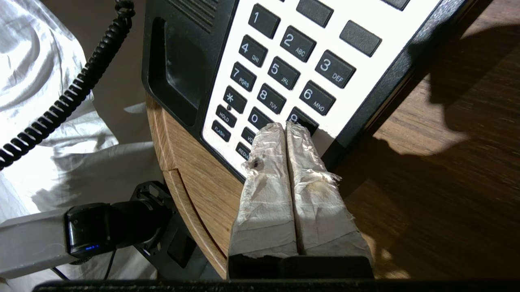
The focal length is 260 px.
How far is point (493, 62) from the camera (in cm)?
10.9
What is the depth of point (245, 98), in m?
0.14
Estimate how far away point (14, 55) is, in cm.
38.8
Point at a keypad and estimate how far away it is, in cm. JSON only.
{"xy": [282, 72], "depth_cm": 12.6}
